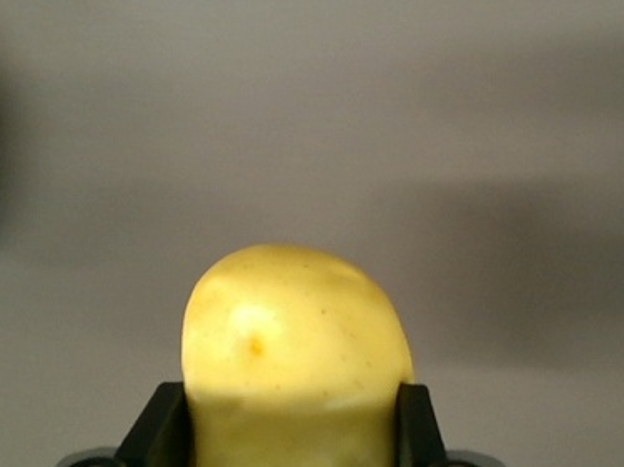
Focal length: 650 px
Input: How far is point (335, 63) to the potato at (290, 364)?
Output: 17.3cm
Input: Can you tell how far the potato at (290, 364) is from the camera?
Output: 14.4cm
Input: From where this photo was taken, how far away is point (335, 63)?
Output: 28.2cm
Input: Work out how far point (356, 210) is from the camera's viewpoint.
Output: 30.5cm
